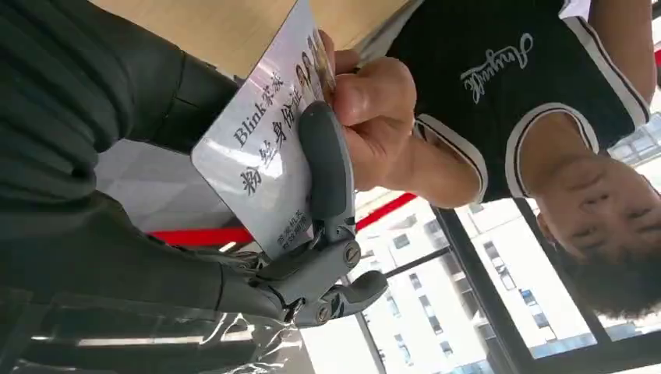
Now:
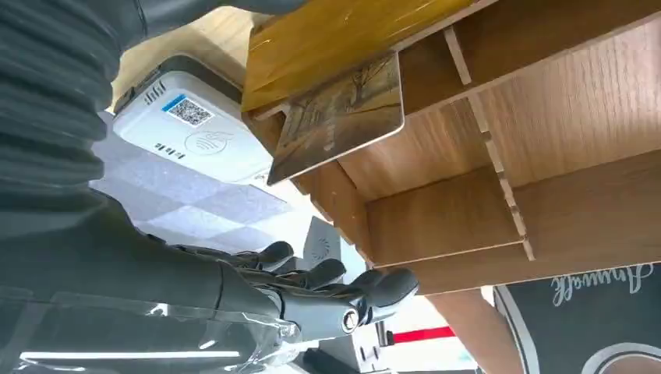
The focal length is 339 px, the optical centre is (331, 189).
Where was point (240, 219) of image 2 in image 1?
[183, 177]
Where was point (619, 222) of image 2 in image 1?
out of view
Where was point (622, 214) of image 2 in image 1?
out of view
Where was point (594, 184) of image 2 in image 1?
out of view
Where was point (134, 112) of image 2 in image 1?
out of view
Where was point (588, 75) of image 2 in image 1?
out of view
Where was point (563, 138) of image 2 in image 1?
out of view
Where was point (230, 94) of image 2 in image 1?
out of view
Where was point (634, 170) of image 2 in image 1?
out of view
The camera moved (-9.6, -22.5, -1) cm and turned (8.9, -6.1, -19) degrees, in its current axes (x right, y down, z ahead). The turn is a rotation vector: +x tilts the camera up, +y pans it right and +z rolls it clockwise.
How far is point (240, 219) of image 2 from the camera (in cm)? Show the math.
In image 1: (183, 177)
Lens distortion: small
Without the rotation = (183, 177) rotated by (-8.9, 6.1, 19) degrees = (227, 188)
Parallax in y = 188 - 219 = -31 px
Pixels from centre = 188 - 189 = -1 px
Depth = (focal length · move down - pixels from centre · move ahead) / parallax = (339 · (-22.5) - (-1) · (-1)) / (-31) = (-7627.5 - 1) / (-31) = -7628.5 / (-31) = 246.1 cm
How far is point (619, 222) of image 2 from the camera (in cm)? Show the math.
In image 1: out of view, so can't triangulate
Depth by eye ≈ 19.2 cm
